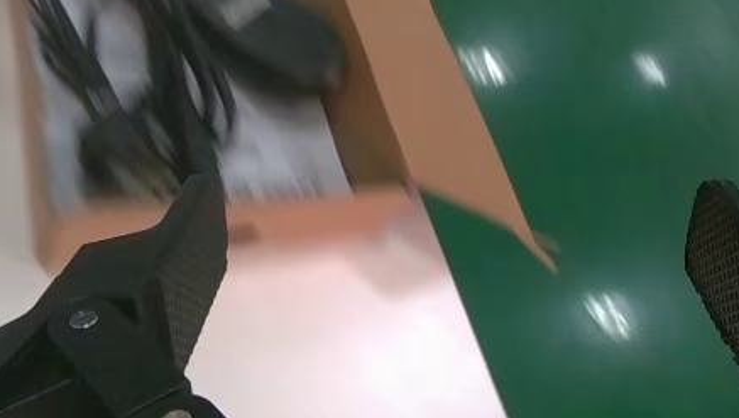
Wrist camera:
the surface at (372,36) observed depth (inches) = 17
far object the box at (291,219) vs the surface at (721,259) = box at (291,219)
